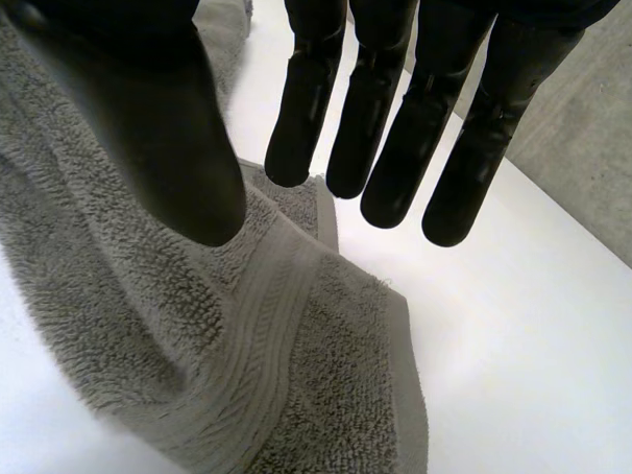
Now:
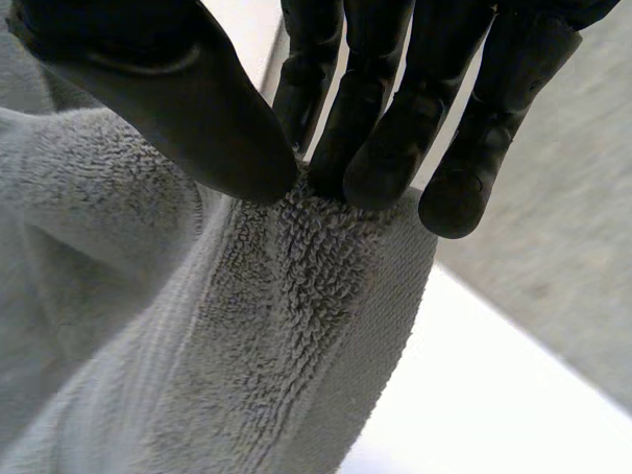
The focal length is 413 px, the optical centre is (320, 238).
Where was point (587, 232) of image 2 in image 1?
out of view
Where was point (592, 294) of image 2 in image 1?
out of view
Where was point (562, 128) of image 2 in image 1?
out of view
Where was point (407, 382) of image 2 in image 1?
[516, 300]
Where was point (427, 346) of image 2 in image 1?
[533, 264]
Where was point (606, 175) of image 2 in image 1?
out of view
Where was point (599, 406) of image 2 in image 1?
out of view
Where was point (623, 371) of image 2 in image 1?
out of view
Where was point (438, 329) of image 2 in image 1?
[543, 248]
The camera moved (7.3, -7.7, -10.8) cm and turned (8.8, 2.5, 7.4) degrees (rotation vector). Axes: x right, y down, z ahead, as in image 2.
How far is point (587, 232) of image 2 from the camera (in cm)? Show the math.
Same point in image 1: out of view, so can't triangulate
Depth ≈ 59.0 cm
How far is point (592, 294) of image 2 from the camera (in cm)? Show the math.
Same point in image 1: out of view, so can't triangulate
Depth ≈ 59.5 cm
